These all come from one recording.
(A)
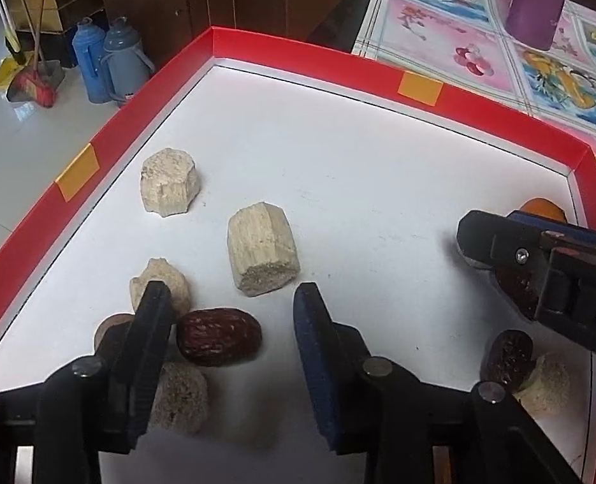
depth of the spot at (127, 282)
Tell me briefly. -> 146 mm from the camera.
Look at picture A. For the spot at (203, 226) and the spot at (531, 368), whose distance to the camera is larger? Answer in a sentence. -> That would be the spot at (203, 226).
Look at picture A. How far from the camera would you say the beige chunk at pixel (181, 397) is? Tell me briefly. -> About 112 mm.
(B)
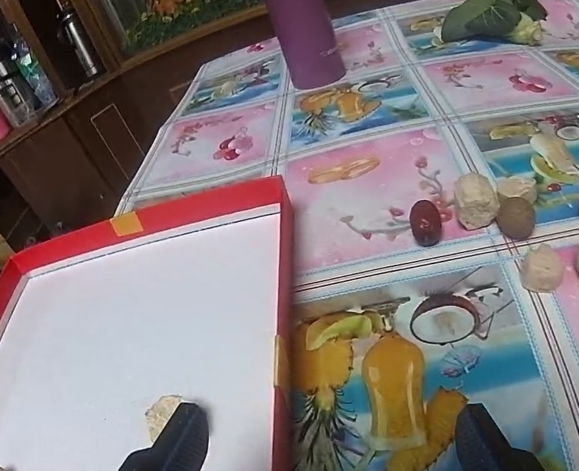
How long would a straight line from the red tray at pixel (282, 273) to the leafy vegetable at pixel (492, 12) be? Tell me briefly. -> Looks like 429 mm.
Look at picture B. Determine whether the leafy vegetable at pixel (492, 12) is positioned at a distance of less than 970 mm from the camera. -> Yes.
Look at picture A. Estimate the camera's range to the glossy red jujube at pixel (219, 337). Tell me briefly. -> Roughly 125 mm.
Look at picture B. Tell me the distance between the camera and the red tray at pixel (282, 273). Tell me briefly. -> Around 214 mm.
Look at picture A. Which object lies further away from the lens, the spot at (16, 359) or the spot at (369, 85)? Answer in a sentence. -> The spot at (369, 85) is deeper.
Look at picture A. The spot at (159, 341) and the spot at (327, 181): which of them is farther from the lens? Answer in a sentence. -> The spot at (327, 181) is farther.
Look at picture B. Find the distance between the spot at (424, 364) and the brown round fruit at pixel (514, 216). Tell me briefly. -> Close to 97 mm.
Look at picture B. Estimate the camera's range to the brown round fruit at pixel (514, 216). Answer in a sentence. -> I'd say 205 mm.
